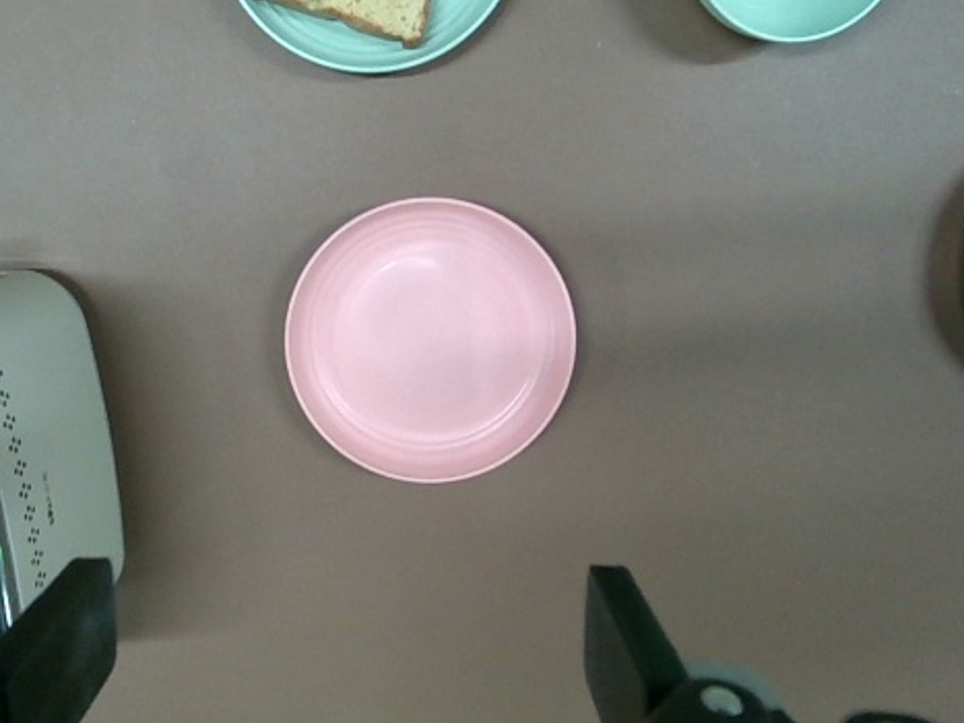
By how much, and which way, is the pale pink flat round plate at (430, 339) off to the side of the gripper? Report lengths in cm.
right 2.9
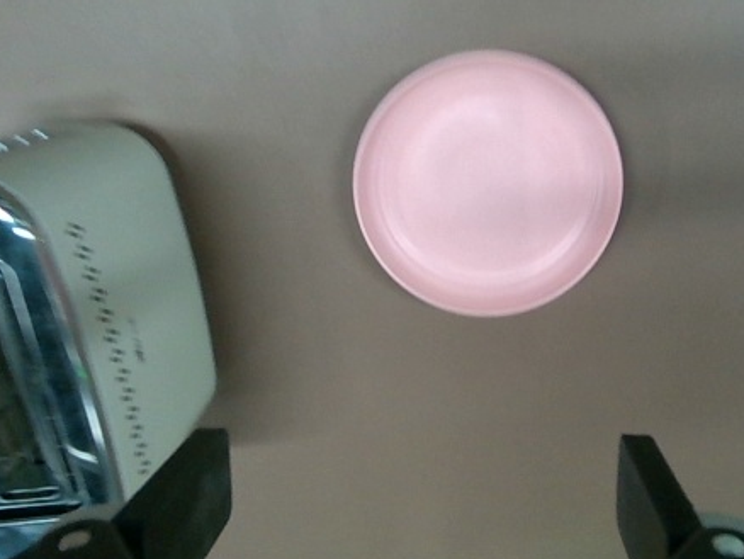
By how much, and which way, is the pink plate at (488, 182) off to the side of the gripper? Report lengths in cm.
right 2.6
